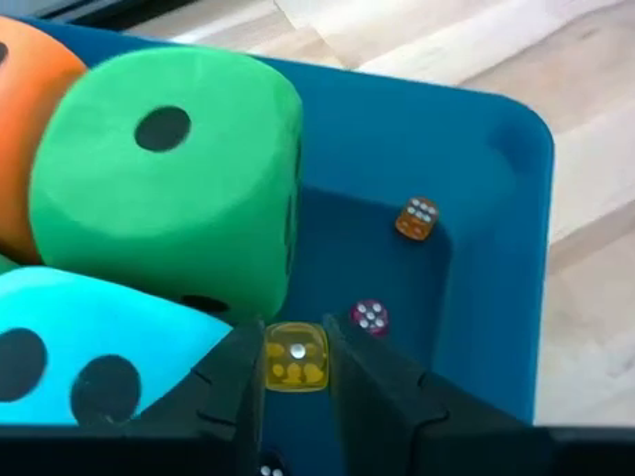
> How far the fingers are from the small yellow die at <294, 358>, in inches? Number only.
0.5
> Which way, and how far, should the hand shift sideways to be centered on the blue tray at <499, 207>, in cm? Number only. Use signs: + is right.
8.0
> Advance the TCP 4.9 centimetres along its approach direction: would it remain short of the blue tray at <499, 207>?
Yes.
